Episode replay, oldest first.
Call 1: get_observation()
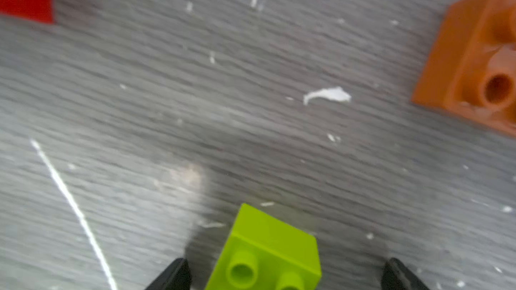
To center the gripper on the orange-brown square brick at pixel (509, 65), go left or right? right
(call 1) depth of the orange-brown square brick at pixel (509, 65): about 61 millimeters
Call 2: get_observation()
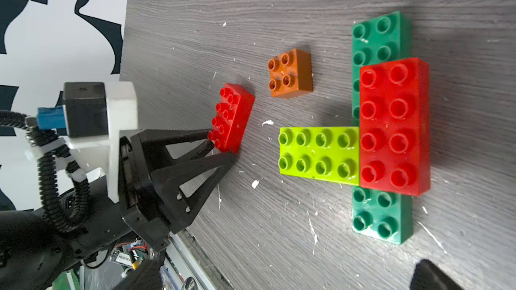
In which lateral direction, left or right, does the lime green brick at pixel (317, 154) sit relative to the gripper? right
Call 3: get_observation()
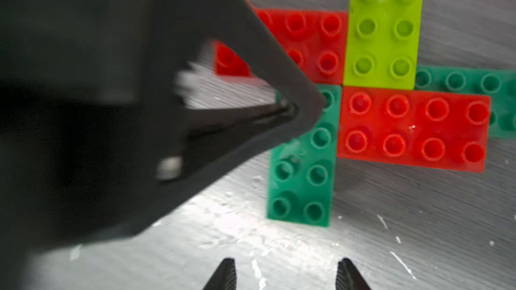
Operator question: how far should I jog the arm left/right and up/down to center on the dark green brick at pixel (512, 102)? 103 millimeters to the right, then 50 millimeters up
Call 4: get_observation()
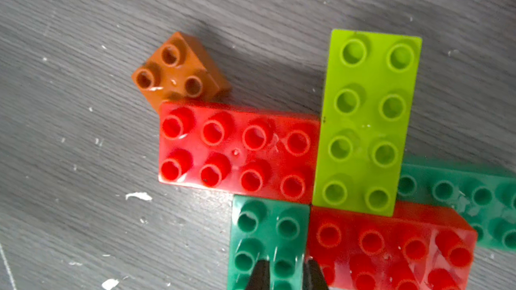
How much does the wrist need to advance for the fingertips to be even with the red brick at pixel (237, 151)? about 28 millimeters
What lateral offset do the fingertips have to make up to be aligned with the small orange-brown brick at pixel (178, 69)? 53 millimeters to the left
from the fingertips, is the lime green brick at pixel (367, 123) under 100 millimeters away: yes
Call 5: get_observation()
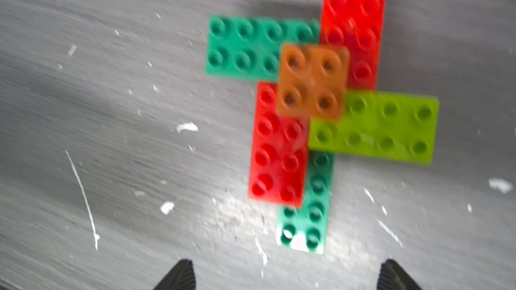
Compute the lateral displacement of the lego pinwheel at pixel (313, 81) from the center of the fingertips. 9 millimeters to the right
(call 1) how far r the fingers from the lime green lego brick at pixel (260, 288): about 23 millimeters
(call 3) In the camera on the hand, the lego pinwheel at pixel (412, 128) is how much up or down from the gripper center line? 43 millimeters up
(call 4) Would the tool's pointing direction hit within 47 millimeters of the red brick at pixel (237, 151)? yes
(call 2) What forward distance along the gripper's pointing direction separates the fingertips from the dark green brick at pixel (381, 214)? about 59 millimeters
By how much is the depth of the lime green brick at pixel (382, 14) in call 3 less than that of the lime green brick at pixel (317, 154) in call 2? 69 millimeters
